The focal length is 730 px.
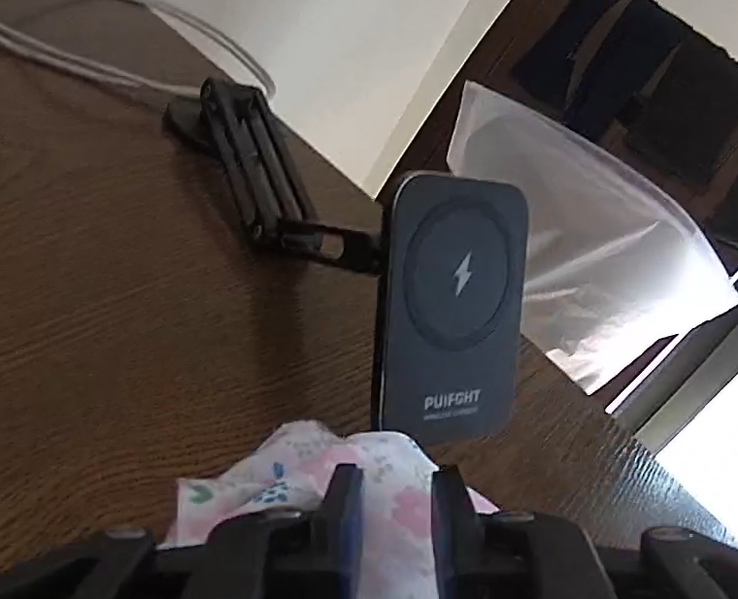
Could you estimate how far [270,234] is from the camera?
1.009 ft

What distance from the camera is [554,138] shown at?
614 millimetres

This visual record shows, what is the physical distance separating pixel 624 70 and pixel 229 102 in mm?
528

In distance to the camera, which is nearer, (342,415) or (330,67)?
(342,415)

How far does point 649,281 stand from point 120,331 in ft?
1.58

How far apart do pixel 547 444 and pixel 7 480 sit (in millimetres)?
221

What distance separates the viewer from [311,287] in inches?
12.32

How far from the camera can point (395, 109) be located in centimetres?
117.9

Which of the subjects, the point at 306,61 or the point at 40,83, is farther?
the point at 306,61

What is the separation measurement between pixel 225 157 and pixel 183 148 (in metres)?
0.03

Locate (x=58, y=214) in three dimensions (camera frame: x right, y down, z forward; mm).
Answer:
(-123, -34, 268)

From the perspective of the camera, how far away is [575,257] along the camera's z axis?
63.0 centimetres

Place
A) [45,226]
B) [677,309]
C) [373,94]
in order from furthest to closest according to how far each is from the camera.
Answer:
[373,94] → [677,309] → [45,226]

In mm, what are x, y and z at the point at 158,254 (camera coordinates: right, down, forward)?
(-84, -18, 280)

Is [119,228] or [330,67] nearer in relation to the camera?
[119,228]

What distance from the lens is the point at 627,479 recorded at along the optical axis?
316mm

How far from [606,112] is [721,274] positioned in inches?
10.04

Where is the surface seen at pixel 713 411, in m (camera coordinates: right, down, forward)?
(0.592, 0.192, 1.138)

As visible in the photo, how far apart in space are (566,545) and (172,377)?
0.17 m

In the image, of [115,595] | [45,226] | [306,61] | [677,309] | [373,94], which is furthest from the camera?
[373,94]

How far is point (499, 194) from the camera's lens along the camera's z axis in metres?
0.24

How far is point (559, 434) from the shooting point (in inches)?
12.47

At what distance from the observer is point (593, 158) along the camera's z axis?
0.60 metres
